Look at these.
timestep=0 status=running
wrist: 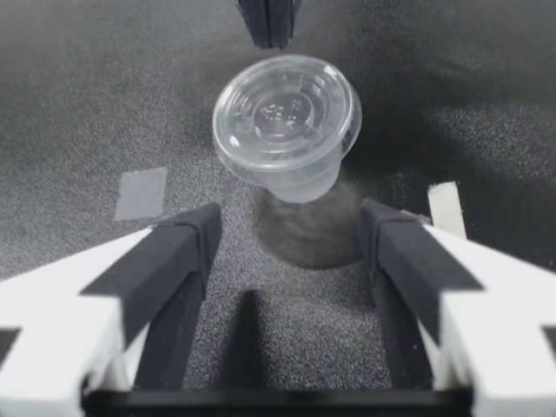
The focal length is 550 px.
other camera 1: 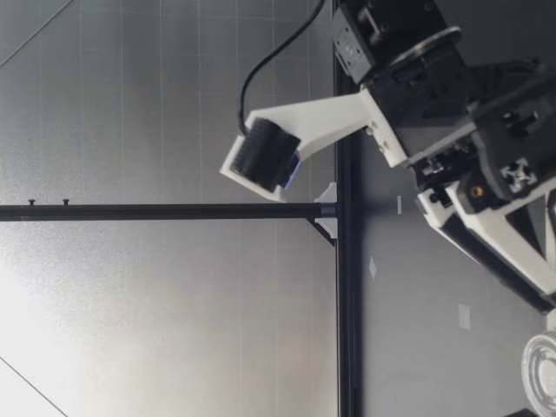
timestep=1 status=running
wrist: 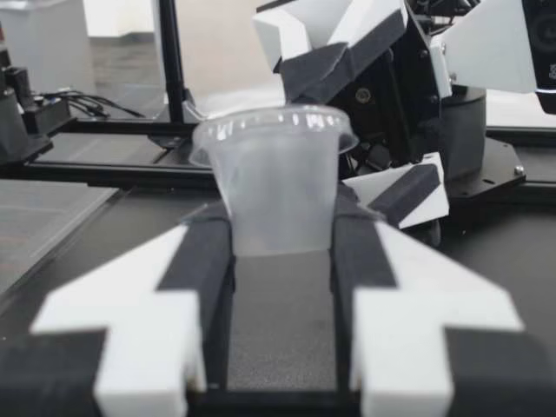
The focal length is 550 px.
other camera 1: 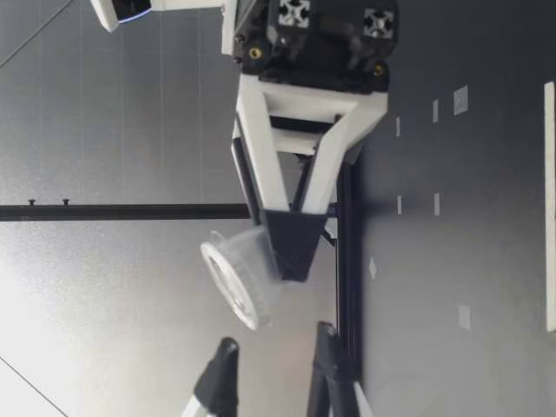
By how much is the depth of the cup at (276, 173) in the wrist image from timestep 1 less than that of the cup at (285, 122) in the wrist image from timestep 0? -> 56 millimeters.
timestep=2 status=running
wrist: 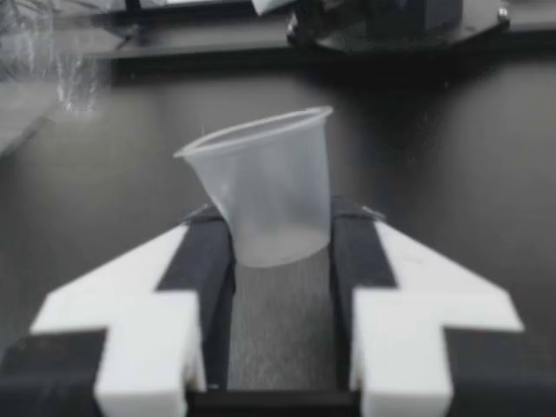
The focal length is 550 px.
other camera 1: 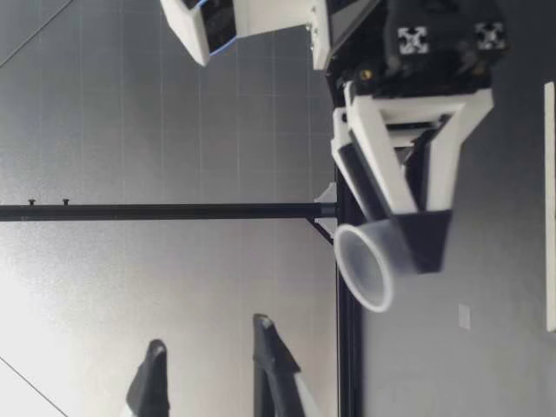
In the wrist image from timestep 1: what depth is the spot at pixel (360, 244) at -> 88 millimeters.
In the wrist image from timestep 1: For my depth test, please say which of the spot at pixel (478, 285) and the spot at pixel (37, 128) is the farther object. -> The spot at pixel (37, 128).
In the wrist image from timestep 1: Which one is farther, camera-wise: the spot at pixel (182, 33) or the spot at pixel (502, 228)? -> The spot at pixel (182, 33).
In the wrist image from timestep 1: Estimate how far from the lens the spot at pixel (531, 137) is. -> 671 millimeters.
